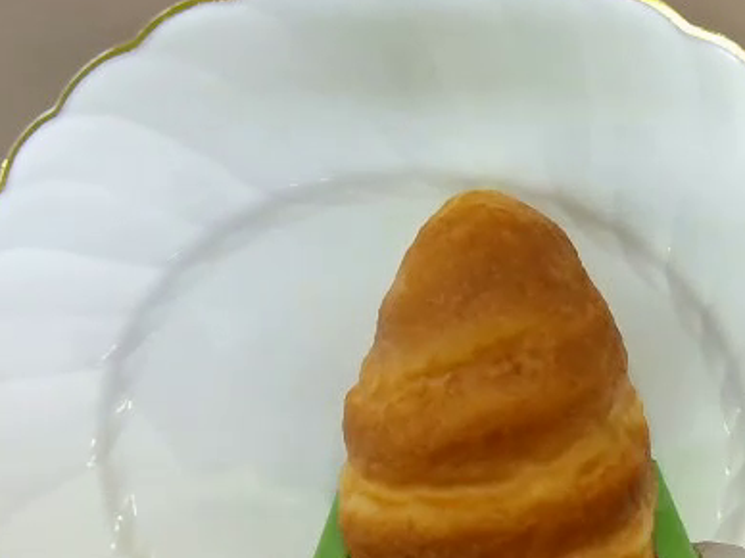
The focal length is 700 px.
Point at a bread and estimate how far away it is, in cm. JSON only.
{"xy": [502, 486], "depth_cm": 9.9}
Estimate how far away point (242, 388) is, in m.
0.14
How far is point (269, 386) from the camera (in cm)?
13.6
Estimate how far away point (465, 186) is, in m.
0.12
